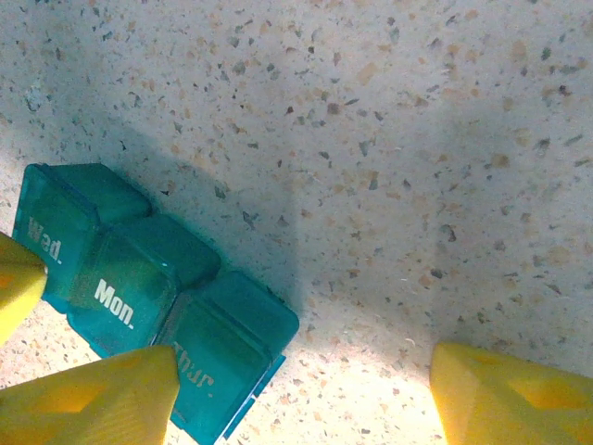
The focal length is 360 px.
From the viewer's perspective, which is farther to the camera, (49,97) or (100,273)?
(49,97)

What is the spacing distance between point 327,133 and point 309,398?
0.077m

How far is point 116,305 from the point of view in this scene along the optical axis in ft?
0.318

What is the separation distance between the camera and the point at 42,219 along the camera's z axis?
0.332 feet

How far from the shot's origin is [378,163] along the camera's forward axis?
0.295ft

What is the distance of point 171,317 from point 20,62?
11.0 centimetres

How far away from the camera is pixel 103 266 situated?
0.317 ft

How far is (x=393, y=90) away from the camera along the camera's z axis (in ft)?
0.282

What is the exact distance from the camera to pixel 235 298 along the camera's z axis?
0.313 ft

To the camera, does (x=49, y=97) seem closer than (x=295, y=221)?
No

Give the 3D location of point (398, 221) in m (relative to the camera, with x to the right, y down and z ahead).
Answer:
(0.025, -0.001, 0.091)

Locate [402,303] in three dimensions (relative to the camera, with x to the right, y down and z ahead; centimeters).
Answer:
(2.7, 2.0, 9.4)

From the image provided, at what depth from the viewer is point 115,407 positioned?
0.064 meters

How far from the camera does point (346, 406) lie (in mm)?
104

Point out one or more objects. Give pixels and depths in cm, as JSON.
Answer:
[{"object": "worktop", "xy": [417, 139], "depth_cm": 8.6}]

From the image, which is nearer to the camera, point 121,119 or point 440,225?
point 440,225

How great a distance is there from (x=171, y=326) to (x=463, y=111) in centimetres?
8.7

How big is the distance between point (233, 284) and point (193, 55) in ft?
0.217
